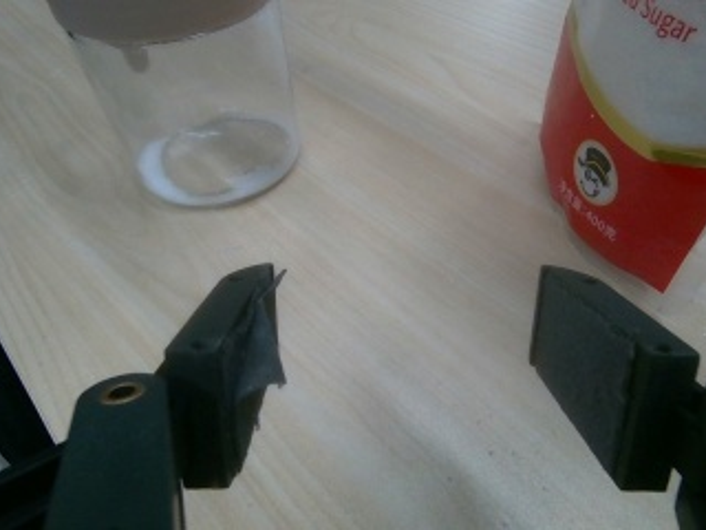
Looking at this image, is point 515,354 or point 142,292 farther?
point 142,292

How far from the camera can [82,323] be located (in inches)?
6.91

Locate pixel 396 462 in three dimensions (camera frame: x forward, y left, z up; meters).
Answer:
(0.139, -0.013, -0.058)

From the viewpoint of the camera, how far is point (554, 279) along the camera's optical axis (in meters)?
0.09

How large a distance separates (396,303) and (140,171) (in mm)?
123

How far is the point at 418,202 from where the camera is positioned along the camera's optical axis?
0.21 meters

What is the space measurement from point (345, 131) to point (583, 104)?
116 mm

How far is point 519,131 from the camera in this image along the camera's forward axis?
0.770ft

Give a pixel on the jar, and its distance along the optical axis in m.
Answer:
(197, 109), 0.177 m

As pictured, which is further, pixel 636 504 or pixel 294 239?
pixel 294 239

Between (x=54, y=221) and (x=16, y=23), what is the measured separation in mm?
221

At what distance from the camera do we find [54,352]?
168 millimetres

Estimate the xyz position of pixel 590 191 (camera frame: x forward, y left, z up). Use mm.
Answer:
(169, -85, 26)

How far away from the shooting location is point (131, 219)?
0.21 metres

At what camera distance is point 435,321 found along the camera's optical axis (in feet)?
0.56

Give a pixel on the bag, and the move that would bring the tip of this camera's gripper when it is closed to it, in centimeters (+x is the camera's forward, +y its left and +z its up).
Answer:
[667, 142], offset (2.2, -7.9, 4.4)

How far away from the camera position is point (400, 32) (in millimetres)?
303

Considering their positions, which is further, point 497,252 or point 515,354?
point 497,252

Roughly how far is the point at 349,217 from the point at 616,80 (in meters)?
0.11
